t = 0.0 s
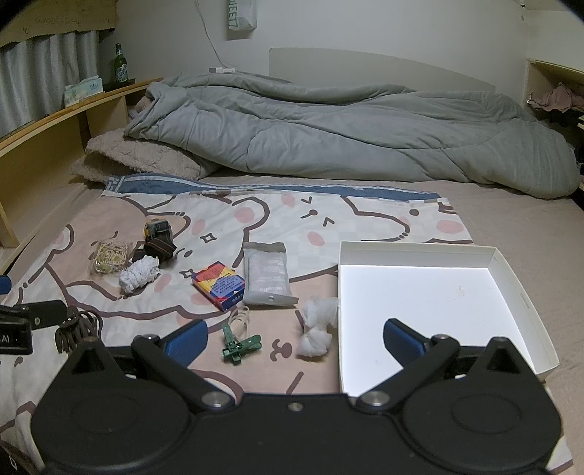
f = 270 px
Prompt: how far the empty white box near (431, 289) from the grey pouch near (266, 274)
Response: 27.9cm.

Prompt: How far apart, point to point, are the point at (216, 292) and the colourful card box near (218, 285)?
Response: 1.7cm.

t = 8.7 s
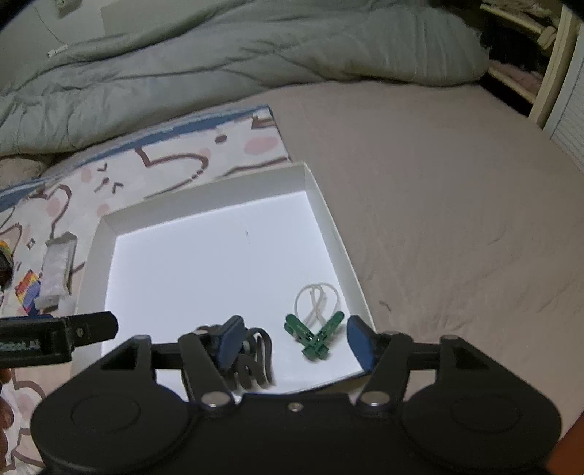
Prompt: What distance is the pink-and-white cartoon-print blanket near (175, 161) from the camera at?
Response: 45.7cm.

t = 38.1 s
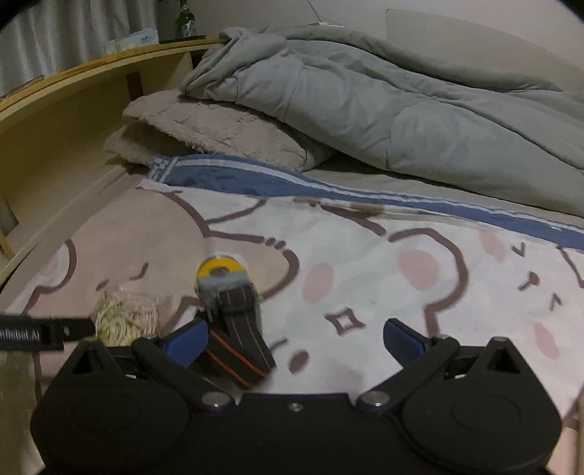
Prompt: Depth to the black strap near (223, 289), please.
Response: 20.1cm.

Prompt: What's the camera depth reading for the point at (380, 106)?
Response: 43.0cm.

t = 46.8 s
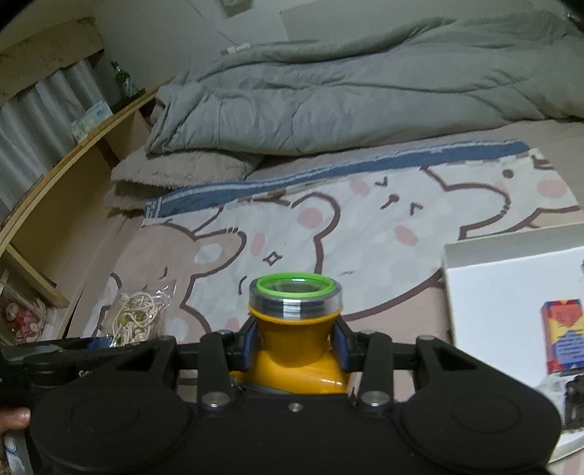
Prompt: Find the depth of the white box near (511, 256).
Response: 29.3cm.

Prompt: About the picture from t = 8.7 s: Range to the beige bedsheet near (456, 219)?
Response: 38.0cm.

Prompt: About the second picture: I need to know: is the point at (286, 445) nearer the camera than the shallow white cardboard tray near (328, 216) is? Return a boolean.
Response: True

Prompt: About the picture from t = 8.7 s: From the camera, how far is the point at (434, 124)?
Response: 54.7cm.

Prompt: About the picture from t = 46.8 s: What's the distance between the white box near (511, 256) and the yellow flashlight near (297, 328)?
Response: 35.4cm.

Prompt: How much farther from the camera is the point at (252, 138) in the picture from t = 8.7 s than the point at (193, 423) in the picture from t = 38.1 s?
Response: 42.5cm.

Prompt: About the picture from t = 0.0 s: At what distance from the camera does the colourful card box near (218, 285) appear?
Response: 42.2cm.

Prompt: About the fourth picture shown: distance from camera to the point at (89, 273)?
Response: 61.8cm.

